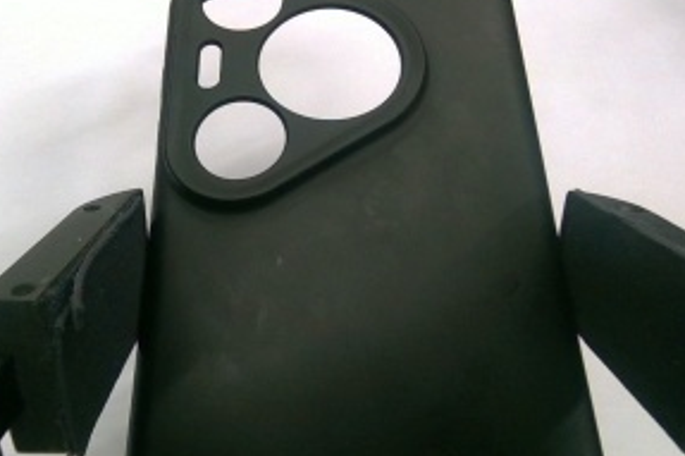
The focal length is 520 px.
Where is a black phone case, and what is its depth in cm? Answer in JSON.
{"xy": [359, 368], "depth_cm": 7.8}
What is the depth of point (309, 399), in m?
0.08
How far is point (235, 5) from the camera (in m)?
0.21
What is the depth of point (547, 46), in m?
0.24
